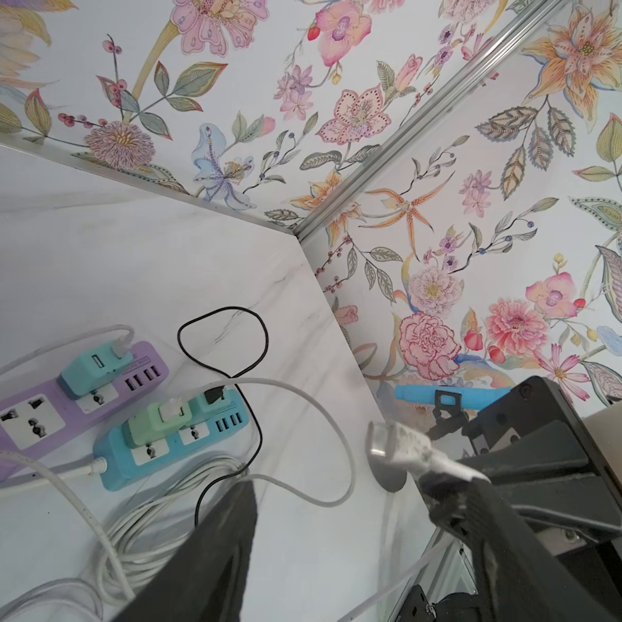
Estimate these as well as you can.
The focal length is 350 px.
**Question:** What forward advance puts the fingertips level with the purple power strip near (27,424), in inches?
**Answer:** 5.8 in

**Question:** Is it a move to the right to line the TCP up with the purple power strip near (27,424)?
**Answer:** no

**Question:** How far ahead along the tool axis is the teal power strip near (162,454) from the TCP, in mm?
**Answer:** 185 mm

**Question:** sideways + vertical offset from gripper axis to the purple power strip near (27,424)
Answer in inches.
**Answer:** left by 10.6 in, down by 4.7 in

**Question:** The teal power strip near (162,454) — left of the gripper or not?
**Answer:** yes

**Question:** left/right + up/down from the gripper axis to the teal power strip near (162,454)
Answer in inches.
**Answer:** left by 7.9 in, down by 7.7 in

